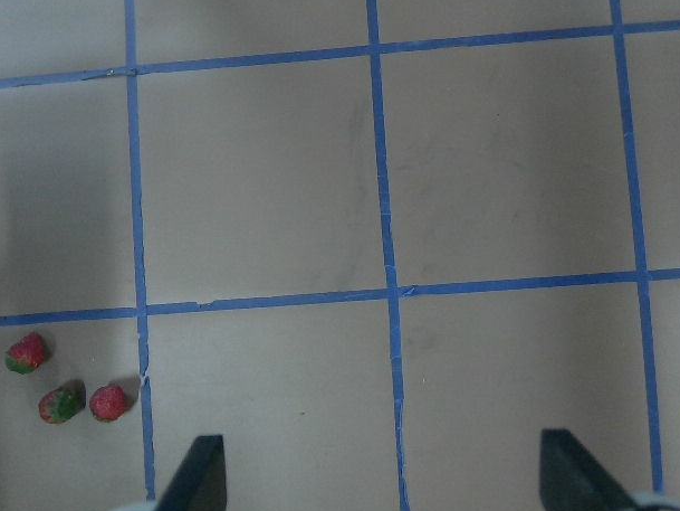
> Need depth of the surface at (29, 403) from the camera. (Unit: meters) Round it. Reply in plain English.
Close to 0.50 m.
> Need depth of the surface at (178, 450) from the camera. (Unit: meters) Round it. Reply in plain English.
Close to 0.49 m.
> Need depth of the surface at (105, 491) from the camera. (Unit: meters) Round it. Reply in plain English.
Close to 0.50 m.
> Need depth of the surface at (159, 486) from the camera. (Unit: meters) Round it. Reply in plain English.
Close to 0.49 m.
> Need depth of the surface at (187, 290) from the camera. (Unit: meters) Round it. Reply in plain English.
Close to 0.50 m.
